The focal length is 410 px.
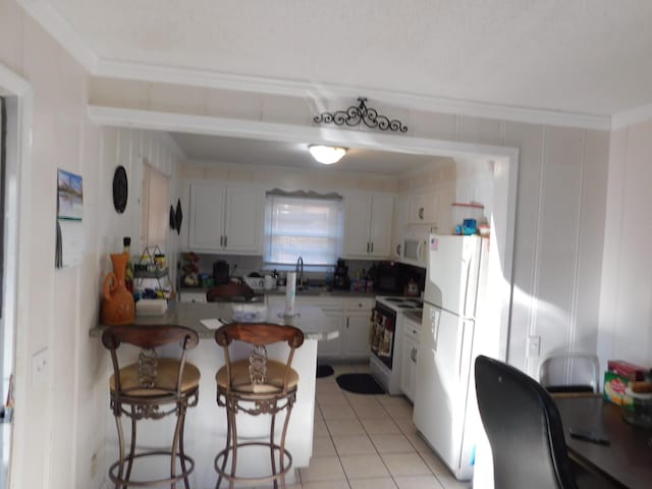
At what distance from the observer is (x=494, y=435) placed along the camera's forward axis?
5.44 feet

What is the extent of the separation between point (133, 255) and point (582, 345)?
293 centimetres

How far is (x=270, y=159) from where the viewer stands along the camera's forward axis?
4.43 meters

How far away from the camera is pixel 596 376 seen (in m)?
2.47

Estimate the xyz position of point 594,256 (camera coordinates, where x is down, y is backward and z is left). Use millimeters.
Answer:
(71, -2492, -1635)

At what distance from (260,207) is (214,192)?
0.54 meters

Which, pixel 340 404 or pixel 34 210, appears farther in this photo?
pixel 340 404

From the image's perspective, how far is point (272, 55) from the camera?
5.96 feet

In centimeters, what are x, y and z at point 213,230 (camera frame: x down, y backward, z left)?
(-16, -472, 130)

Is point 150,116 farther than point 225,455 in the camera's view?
No

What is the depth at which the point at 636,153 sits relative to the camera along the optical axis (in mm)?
2295

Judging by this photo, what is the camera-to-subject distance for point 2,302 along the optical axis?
4.44ft

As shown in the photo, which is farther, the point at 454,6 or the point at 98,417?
the point at 98,417

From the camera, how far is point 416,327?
3711 millimetres

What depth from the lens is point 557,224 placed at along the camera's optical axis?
96.3 inches

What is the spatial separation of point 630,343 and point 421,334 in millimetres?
1505

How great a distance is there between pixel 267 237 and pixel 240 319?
8.81ft

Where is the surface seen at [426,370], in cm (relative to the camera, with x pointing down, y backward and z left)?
(99, -321, -79)

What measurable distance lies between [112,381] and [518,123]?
262cm

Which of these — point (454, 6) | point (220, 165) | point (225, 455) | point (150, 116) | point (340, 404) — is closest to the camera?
point (454, 6)

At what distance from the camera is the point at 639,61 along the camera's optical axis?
1701 millimetres

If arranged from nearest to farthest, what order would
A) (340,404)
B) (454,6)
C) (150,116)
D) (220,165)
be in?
1. (454,6)
2. (150,116)
3. (340,404)
4. (220,165)

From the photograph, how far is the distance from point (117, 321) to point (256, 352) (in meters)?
0.78
